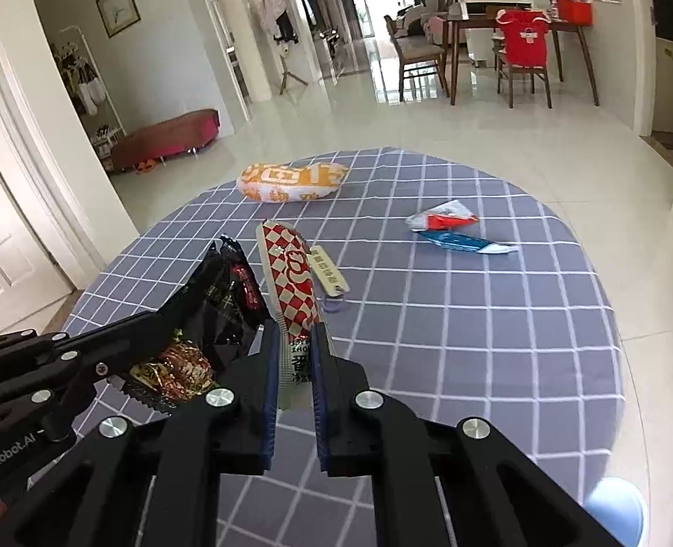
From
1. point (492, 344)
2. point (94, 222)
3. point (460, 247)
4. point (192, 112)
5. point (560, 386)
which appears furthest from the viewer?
point (192, 112)

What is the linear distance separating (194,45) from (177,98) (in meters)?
0.567

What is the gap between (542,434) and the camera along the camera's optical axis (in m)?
0.158

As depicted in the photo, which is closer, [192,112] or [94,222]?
[94,222]

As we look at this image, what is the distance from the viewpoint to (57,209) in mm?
1307

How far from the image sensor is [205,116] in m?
2.716

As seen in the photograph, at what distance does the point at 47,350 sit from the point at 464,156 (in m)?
2.039

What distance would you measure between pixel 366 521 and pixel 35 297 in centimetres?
227.2

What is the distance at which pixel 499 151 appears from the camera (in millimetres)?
1793

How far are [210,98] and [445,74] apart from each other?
216.3 centimetres

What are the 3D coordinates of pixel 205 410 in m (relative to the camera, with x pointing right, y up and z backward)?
(-0.029, -0.032, -0.071)

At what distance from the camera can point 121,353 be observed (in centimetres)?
11.1

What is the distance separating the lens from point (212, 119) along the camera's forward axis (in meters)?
2.804

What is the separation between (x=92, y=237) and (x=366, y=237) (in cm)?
174.4

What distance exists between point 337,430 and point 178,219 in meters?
0.429

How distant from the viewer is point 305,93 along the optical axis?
3708 millimetres

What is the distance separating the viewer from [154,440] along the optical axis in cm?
6.3

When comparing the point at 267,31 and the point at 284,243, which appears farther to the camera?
the point at 267,31

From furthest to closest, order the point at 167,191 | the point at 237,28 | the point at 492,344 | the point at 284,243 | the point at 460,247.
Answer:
the point at 237,28
the point at 167,191
the point at 460,247
the point at 492,344
the point at 284,243

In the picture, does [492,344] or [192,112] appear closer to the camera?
[492,344]

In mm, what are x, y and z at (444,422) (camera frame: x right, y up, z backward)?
(64, -86, -182)

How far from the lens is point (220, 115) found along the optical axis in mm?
2875

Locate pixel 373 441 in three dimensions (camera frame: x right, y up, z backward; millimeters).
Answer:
(9, -39, -73)
